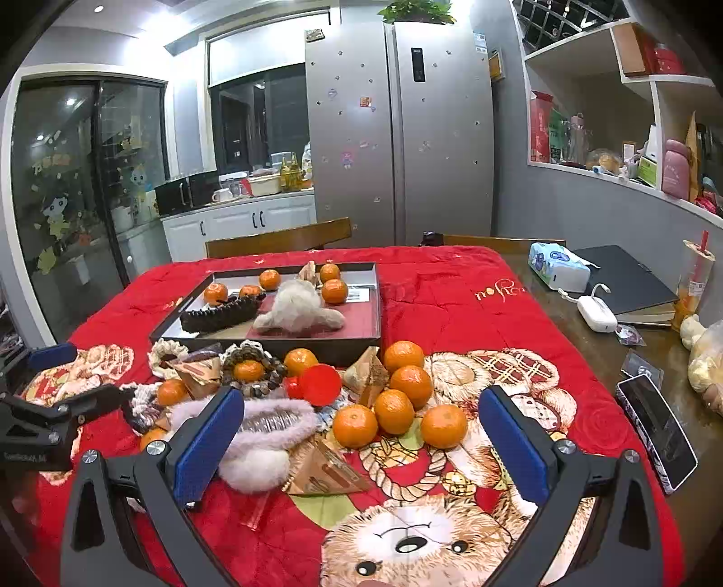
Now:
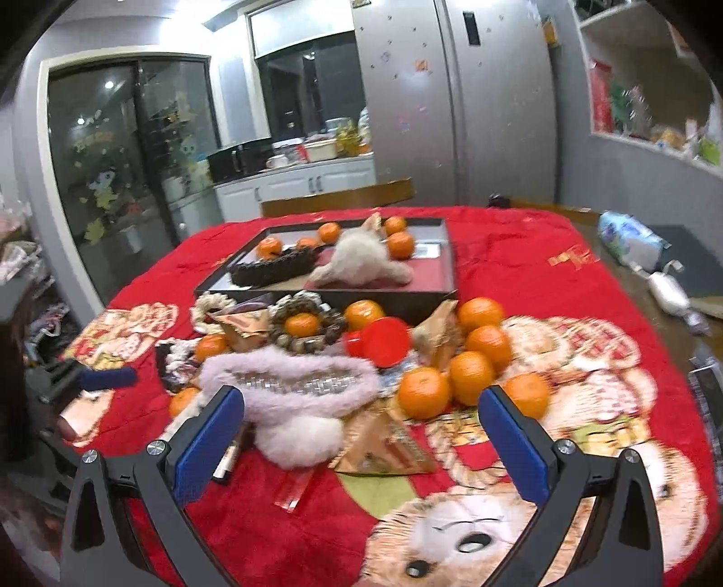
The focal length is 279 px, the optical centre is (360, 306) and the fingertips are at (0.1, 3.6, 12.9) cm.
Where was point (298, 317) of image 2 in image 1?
[245, 363]
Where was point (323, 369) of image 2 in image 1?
[269, 410]
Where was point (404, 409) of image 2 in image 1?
[338, 440]
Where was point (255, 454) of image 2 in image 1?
[219, 484]
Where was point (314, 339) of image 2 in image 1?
[259, 384]
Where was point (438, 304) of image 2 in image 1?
[364, 350]
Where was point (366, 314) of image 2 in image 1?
[302, 361]
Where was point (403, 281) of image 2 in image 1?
[336, 327]
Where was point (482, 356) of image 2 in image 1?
[402, 393]
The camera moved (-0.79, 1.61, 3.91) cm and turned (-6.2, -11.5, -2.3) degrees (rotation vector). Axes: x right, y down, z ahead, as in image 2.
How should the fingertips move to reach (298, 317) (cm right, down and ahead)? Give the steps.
Match in image 1: (245, 363)
Lens distortion: small
Corrected for the turn = (245, 363) rotated by (6.2, 11.5, 2.3) degrees = (306, 326)
Disparity in y = 326 − 317 = 9 px, too small to triangulate
Depth ≈ 26.0 cm
Right of the camera = (x − centre x) × depth ÷ focal length = (298 − 360) × 26.0 ÷ 279 = -5.8 cm
Down from the camera = (y − centre y) × depth ÷ focal length = (317 − 306) × 26.0 ÷ 279 = 1.0 cm
From the fingertips = (right, down, depth) − fingertips = (-5.8, 1.0, 26.0) − (0.1, 3.6, 12.9) = (-5.9, -2.6, 13.1) cm
Between the fingers? no
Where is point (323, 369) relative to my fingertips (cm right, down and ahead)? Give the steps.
Match in image 1: (269, 410)
Lens distortion: small
Corrected for the turn = (269, 410) rotated by (6.2, 11.5, 2.3) degrees = (327, 371)
Disparity in x = 327 − 323 = 4 px, too small to triangulate
Depth ≈ 18.4 cm
Right of the camera = (x − centre x) × depth ÷ focal length = (323 − 360) × 18.4 ÷ 279 = -2.4 cm
Down from the camera = (y − centre y) × depth ÷ focal length = (369 − 306) × 18.4 ÷ 279 = 4.2 cm
From the fingertips = (right, down, depth) − fingertips = (-2.4, 4.2, 18.4) − (0.1, 3.6, 12.9) = (-2.5, 0.6, 5.5) cm
Between the fingers? no
